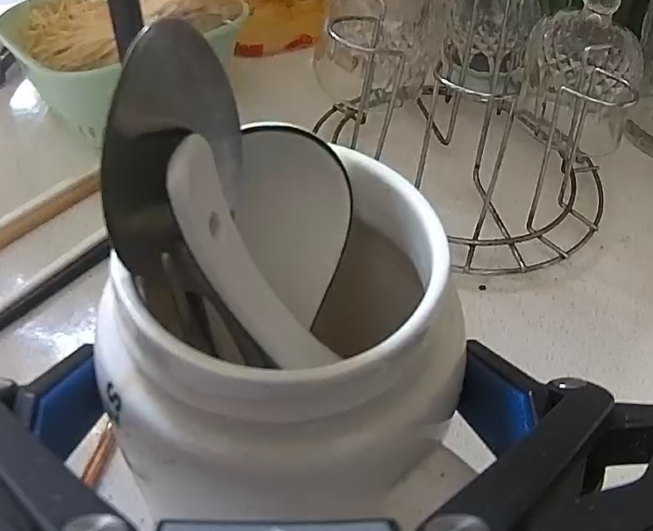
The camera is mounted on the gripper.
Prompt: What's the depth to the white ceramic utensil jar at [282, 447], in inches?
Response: Close to 3.6 in.

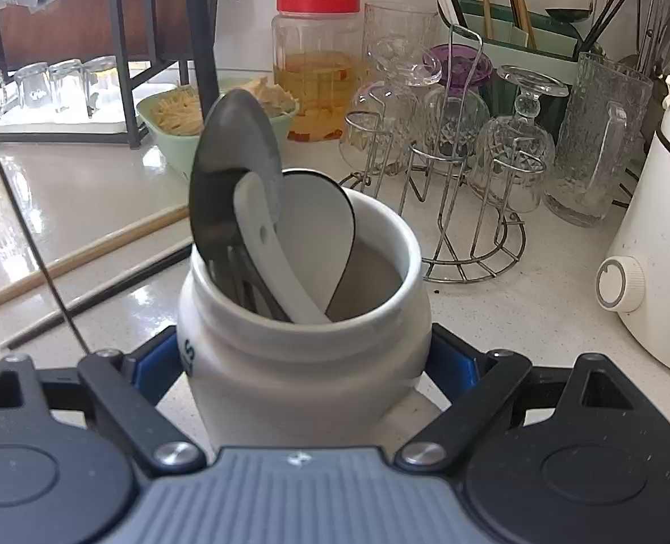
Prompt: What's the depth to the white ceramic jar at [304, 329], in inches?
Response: Close to 3.5 in.

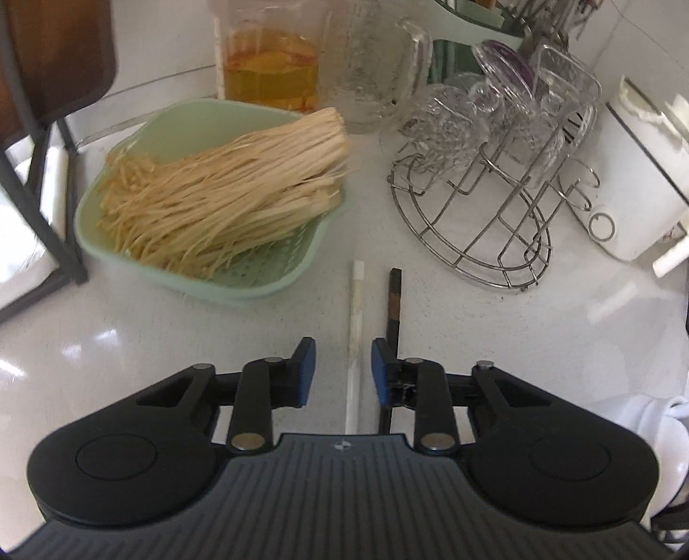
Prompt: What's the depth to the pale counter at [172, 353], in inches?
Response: Close to 6.5 in.

